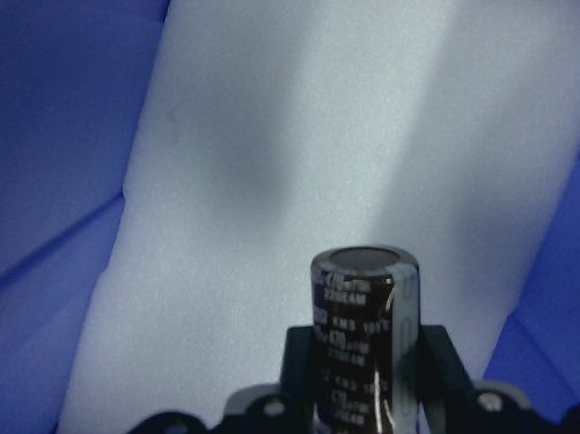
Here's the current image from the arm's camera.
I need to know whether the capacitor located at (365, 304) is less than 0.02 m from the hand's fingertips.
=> No.
